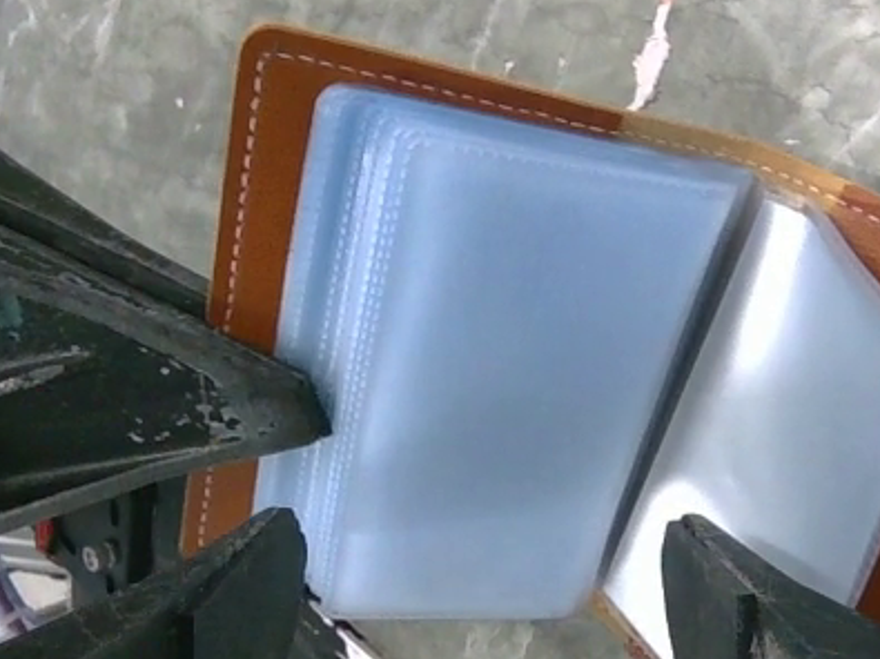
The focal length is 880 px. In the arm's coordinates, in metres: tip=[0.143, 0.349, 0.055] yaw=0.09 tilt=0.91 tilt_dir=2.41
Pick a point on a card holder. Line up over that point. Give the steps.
Card holder: at (495, 277)
Going straight down, the gripper lands at: (530, 506)
Offset right in the picture ≈ 0.004 m
Offset up in the picture ≈ 0.042 m
Picture right, in the arm's axes = (cos(yaw), sin(yaw)) = (cos(0.09), sin(0.09)) = (0.996, 0.090)
Picture up, in the arm's axes = (-sin(yaw), cos(yaw)) = (-0.090, 0.996)
Move = offset right * picture right + offset up * picture up = 0.004 * (0.996, 0.090) + 0.042 * (-0.090, 0.996) = (0.000, 0.042) m
Target = tip + move = (0.143, 0.349) + (0.000, 0.042) = (0.143, 0.391) m
Length of the move = sqrt(0.000^2 + 0.042^2) = 0.042 m
Lined up before the move (within 0.02 m)? 0.042 >= 0.02, so no
